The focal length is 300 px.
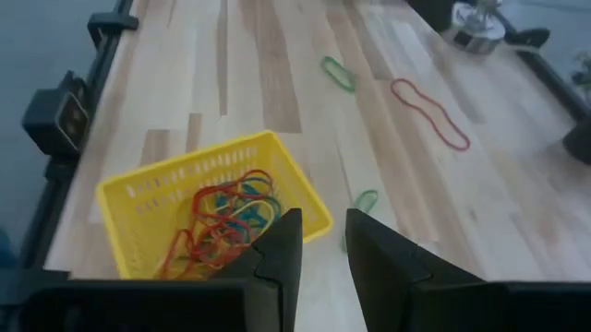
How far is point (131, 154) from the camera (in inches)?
12.07

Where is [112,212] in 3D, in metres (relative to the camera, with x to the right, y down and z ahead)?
(-0.134, 0.032, 0.216)

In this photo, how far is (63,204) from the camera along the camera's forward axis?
0.868ft

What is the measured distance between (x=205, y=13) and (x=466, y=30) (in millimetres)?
474

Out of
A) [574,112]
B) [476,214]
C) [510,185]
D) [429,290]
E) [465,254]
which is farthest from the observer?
[574,112]

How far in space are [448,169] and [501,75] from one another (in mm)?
302

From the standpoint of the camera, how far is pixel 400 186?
1.154 ft

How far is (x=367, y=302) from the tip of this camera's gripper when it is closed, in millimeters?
33

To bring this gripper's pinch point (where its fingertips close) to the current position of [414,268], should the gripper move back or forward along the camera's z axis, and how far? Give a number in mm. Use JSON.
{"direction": "back", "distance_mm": 46}

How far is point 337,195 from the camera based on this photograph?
12.93 inches

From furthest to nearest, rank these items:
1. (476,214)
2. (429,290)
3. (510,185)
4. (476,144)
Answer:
(476,144)
(510,185)
(476,214)
(429,290)

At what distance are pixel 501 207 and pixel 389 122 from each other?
17.4cm

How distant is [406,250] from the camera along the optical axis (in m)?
0.072

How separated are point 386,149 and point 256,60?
0.224 m

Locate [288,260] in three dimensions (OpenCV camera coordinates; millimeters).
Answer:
(-2, 21, 68)

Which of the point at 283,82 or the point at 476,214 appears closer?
the point at 476,214

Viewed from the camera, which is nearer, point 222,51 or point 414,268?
point 414,268

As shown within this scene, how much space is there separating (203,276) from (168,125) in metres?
0.177

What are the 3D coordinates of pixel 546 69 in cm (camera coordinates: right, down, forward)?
(47.4, -18.8, 56.3)

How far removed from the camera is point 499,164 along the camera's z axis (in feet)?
1.337

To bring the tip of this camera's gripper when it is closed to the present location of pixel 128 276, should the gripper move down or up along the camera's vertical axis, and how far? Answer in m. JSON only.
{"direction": "down", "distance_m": 0.051}

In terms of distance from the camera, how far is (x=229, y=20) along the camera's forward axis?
477mm

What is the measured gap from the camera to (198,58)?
0.411 metres

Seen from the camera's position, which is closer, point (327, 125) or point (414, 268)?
point (414, 268)

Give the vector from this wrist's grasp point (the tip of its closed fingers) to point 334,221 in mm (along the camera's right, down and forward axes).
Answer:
(29, 36, 199)

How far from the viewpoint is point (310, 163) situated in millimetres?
345

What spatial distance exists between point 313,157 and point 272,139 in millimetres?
81
